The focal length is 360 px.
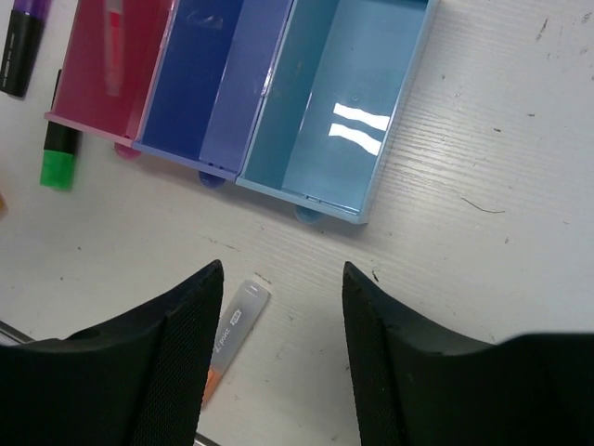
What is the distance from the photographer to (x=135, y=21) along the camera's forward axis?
0.28 meters

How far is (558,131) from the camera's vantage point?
9.09 inches

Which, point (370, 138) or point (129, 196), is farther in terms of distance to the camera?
point (129, 196)

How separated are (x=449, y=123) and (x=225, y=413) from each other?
278 millimetres

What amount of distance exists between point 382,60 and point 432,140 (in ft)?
0.22

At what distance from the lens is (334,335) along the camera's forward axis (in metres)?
0.27

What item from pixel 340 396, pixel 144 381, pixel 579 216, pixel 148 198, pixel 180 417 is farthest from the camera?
pixel 148 198

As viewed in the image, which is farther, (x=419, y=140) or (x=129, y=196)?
(x=129, y=196)

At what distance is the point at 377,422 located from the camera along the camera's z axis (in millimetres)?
85

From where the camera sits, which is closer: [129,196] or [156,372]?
[156,372]

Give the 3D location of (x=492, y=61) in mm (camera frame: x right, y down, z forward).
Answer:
(130, -111, 240)

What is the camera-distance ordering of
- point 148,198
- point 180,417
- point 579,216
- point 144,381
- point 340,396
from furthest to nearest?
point 148,198
point 340,396
point 579,216
point 180,417
point 144,381

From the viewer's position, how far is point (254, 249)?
11.17 inches

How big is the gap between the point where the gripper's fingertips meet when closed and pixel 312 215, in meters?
0.09

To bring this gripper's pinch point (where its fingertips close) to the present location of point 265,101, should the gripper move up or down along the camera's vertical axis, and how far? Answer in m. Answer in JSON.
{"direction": "up", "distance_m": 0.089}

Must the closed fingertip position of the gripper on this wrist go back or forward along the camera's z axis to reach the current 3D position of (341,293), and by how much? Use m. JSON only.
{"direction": "forward", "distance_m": 0.118}

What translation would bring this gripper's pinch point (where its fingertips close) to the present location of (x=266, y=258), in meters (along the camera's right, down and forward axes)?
(-0.017, 0.007, 0.132)

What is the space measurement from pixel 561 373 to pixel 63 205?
384 millimetres

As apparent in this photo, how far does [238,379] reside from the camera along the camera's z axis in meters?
0.29

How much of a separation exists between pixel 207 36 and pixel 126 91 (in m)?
0.09

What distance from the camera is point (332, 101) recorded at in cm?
26.4

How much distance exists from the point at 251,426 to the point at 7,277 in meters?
0.28

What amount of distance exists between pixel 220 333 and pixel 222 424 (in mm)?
79

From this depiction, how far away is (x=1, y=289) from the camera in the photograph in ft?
1.16

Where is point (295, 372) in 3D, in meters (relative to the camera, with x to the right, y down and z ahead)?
(-0.001, 0.109, 0.277)

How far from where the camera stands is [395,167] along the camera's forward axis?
0.26 metres

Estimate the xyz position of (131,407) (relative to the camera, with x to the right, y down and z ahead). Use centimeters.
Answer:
(-3.1, 3.3, 6.7)
